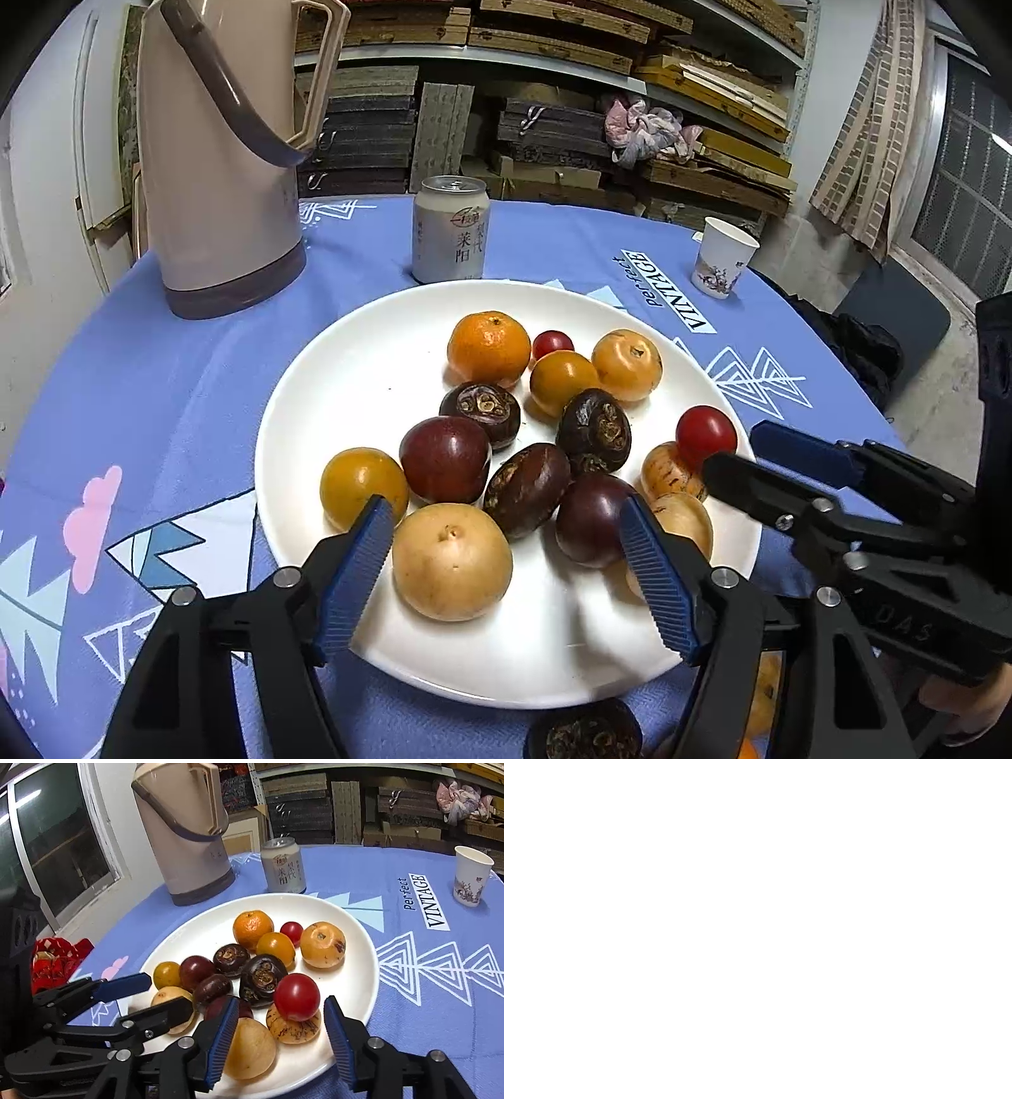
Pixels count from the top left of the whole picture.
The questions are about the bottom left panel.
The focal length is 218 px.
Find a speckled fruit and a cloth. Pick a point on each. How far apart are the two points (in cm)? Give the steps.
Speckled fruit: pixel (294, 1026), depth ≈ 14.1 cm
Cloth: pixel (442, 1033), depth ≈ 13.7 cm
Difference in the image plane ≈ 13.2 cm
Depth difference = 14.1 - 13.7 = 0.4 cm
Total distance = √(difference in the image plane² + depth difference²) = √(13.2² + 0.4²) = 13.2 cm
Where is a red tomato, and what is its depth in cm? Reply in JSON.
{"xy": [296, 996], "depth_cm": 13.0}
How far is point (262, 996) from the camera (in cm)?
17.7
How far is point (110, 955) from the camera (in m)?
0.34
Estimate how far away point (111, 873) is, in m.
1.03
